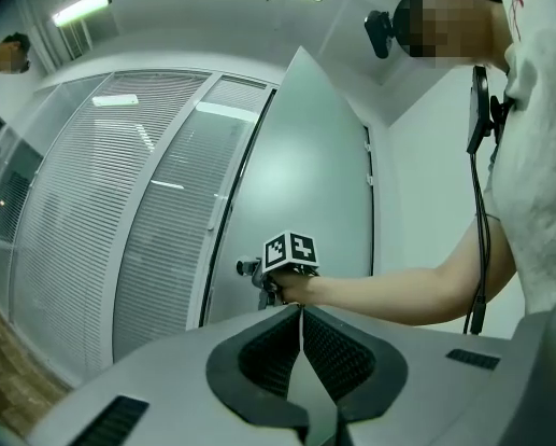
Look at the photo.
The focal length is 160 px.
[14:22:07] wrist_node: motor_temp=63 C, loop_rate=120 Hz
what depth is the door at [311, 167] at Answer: 92.0 centimeters
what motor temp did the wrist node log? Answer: The wrist node logged a motor temp of 63 C.
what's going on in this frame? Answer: A person in a light top is reaching toward a tall frosted door with a handheld device that has a marker cube on it, next to glass panels with blinds, with a dark gripper in the foreground.
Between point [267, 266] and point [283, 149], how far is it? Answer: 79.8 centimeters
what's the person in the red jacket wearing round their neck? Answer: No red jacket, the top is whitish.
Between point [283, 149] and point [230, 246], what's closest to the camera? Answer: point [230, 246]
